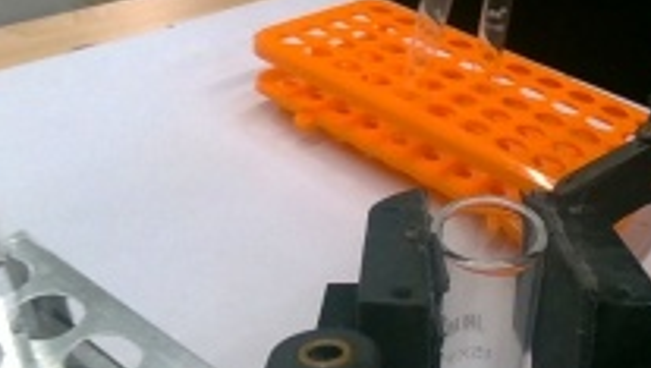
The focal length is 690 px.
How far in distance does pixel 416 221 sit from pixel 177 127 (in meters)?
0.34

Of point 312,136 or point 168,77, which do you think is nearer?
point 312,136

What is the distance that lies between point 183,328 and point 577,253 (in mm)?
233

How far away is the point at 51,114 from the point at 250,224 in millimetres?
153

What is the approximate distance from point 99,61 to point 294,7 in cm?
18.4

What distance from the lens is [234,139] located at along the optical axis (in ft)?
1.38

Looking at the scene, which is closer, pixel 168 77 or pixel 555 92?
pixel 555 92

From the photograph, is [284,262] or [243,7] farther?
[243,7]

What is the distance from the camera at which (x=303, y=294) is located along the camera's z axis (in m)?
0.32

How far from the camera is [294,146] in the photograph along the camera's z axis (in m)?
0.42

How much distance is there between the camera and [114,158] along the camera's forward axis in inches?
15.49

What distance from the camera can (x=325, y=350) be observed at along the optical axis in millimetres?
75

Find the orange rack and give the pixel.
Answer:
(460, 80)

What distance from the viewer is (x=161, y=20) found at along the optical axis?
602 mm

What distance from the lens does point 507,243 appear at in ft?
0.33

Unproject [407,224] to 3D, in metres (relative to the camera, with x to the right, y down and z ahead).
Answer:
(0.012, 0.006, 0.101)

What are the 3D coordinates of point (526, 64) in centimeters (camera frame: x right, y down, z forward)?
(13.0, -7.7, 43.4)

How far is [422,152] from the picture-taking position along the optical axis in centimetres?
38.7
